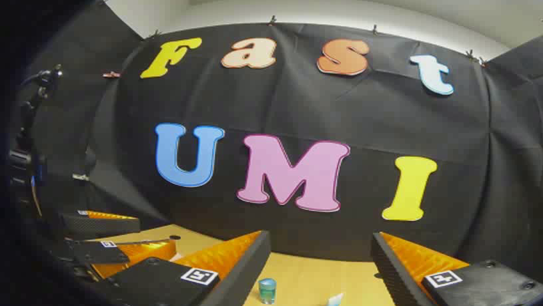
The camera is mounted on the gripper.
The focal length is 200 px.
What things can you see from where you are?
I can see colourful letters, a black cloth backdrop, clips, a light wooden table, a small blue-green container and black and orange gripper fingers with square markers.
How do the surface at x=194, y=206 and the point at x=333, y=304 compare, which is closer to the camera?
point at x=333, y=304
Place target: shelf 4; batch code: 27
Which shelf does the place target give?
Shelf 4.
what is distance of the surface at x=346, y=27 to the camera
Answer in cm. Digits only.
69.0
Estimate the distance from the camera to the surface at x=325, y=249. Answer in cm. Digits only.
67.1
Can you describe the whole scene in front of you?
I'm looking across a light wooden table towards a black cloth backdrop decorated with large colourful letters. My two black and orange gripper fingers, each with a square black and white marker, reach in from the bottom of the view. A small blue-green container stands on the table between them.
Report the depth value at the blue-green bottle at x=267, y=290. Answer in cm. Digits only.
37.9
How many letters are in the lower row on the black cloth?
Three letters.
